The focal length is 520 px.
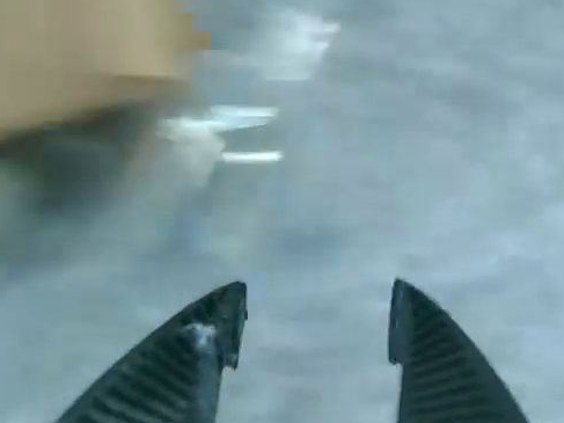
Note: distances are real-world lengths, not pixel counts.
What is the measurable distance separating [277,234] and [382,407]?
0.198 feet

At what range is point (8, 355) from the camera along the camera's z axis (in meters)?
0.158

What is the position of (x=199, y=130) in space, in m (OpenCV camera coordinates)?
(-0.021, -0.020, 0.132)

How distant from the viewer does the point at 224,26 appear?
12.4cm

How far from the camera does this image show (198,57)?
126mm

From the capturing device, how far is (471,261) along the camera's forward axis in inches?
5.31

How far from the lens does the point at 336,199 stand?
13.3cm

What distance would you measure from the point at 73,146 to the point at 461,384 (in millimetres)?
107

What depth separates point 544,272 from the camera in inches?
5.27

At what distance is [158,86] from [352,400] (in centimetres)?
10.2

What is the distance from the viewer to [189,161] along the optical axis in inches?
5.29

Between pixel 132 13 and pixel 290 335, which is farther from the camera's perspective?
pixel 290 335

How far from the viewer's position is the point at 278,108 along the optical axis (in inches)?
5.04

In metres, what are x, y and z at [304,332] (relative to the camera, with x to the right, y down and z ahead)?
(0.006, 0.034, 0.146)

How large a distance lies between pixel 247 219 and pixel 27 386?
3.45 inches

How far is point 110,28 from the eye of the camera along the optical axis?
0.406 feet

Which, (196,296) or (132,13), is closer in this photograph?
(132,13)

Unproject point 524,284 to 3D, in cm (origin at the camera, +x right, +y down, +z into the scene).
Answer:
(6.3, 1.9, 13.5)

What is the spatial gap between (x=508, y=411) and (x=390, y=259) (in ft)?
0.186

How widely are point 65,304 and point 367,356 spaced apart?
87mm
